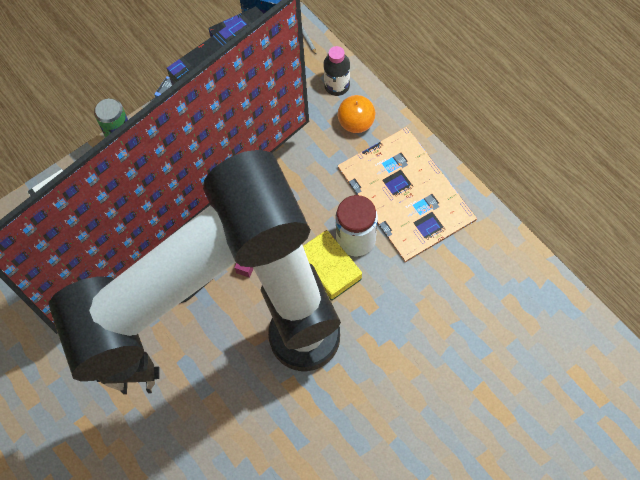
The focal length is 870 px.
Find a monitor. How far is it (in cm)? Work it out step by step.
Location: (158, 164)
Edge pixels: (13, 289), (303, 46)
Size in pixels = sqrt((303 - 13)^2 + (289 - 46)^2) = 378 px
Actual size: about 59.2 cm
Depth = focal length * actual size / size in pixels = 870 * 59.2 / 378 = 136.3 cm
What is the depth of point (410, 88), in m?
2.549
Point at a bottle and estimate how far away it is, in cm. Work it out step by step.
Location: (336, 72)
Edge pixels: (324, 71), (349, 71)
Size in pixels = 349 - 324 = 25 px
Actual size: about 4.8 cm
Depth = focal length * actual size / size in pixels = 870 * 4.8 / 25 = 167.0 cm
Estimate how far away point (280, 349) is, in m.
1.497
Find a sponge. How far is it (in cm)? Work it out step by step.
Location: (332, 264)
Edge pixels: (314, 239), (348, 288)
Size in pixels = sqrt((348 - 314)^2 + (288 - 239)^2) = 60 px
Actual size: about 11.2 cm
Depth = focal length * actual size / size in pixels = 870 * 11.2 / 60 = 162.4 cm
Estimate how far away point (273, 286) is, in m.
1.186
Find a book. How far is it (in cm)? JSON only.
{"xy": [407, 194], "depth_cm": 163.9}
